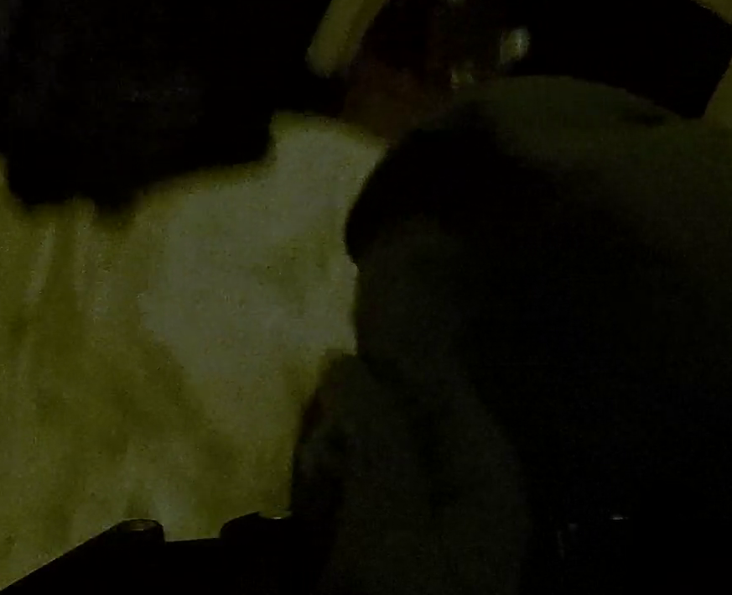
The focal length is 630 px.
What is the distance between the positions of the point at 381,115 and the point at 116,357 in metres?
1.51

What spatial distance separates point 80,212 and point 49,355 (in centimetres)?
17.2

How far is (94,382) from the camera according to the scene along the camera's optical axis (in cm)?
38.9

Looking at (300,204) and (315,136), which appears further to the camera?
(315,136)

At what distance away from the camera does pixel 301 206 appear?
2.493 feet

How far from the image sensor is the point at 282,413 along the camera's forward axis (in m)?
0.42

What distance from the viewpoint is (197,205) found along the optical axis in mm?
661

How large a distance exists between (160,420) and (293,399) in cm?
9.5

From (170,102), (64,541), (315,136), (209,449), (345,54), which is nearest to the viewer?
(64,541)

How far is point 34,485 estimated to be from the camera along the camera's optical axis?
31.5 cm

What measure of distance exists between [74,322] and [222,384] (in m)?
0.12

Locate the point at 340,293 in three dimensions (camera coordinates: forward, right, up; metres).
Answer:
(0.667, -0.027, 0.005)

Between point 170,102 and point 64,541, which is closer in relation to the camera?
point 64,541

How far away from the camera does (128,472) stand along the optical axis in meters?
0.35

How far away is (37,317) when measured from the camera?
419mm

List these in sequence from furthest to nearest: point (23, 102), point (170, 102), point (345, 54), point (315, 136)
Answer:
point (345, 54), point (315, 136), point (170, 102), point (23, 102)

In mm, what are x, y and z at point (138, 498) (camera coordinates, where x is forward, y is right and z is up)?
(338, -135, -114)

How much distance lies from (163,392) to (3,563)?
0.17 meters

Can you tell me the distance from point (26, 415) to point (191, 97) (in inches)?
17.79

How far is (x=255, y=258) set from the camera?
2.102ft

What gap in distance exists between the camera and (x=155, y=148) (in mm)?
638

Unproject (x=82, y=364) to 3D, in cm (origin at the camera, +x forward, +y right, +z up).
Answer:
(39.3, -19.3, -4.2)
